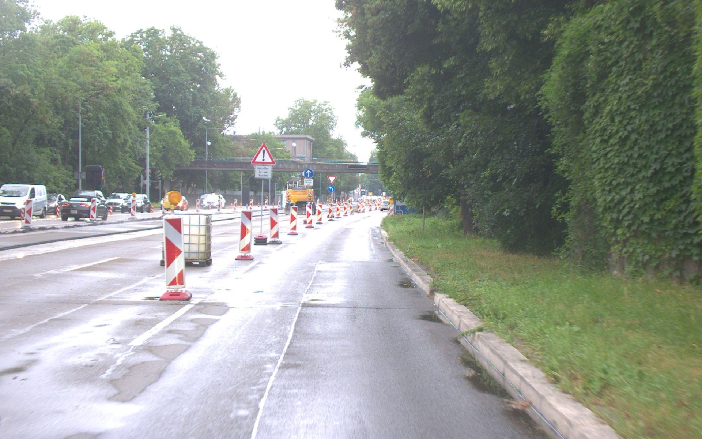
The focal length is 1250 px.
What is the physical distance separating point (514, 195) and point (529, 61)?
510 centimetres

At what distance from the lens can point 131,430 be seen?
815 centimetres

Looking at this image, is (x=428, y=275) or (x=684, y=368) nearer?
(x=684, y=368)

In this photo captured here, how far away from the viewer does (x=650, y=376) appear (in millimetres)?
8915

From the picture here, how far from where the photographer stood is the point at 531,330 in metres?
12.5

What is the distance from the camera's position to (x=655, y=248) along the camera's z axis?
18434 mm

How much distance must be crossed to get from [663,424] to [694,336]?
3.07m

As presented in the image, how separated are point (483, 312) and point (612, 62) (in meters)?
5.75

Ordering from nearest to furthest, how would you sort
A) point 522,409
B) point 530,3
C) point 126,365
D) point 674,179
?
point 522,409, point 126,365, point 674,179, point 530,3

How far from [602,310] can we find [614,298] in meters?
1.55

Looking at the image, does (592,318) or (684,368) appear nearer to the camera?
(684,368)

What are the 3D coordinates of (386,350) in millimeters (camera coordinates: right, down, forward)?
(373, 1335, 12446)

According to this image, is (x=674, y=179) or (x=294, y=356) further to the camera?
(x=674, y=179)

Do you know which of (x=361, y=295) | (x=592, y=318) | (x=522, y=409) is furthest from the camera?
(x=361, y=295)

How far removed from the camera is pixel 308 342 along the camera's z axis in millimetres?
13117

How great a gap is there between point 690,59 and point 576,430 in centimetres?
1097

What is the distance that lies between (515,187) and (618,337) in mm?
16161

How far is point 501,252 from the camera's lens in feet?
89.2

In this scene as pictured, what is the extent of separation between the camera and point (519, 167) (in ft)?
85.9

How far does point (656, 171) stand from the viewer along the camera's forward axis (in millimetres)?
18061

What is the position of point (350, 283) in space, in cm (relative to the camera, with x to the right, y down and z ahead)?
(3, 117, 2167)

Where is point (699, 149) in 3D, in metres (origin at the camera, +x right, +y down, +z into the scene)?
(4.94, -0.91, 17.65)

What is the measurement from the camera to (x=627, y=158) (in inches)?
728
